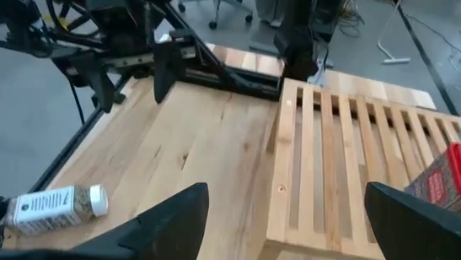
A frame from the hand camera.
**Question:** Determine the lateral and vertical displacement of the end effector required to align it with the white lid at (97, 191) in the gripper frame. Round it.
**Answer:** 25 cm to the left, then 14 cm down

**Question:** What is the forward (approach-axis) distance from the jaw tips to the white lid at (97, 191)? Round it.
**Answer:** 25 cm

